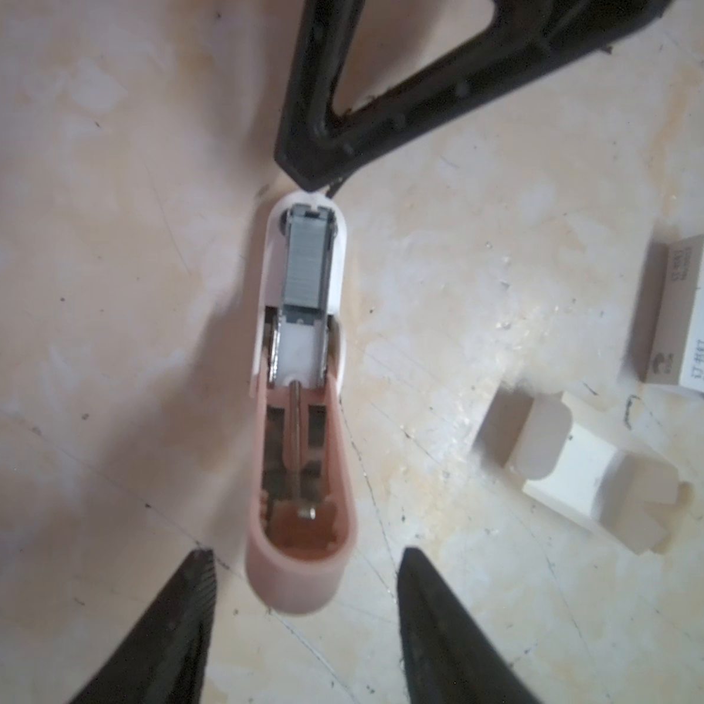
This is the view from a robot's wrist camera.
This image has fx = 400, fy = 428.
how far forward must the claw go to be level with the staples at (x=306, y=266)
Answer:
6.7 centimeters
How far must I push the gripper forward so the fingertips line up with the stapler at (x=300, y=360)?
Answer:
5.1 centimeters
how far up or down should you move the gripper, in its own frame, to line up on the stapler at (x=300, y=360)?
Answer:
Up: 2.7 centimeters
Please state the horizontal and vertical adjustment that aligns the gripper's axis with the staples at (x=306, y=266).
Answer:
Right: 0.2 centimeters / up: 5.2 centimeters
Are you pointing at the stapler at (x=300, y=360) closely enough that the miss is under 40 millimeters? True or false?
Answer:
True
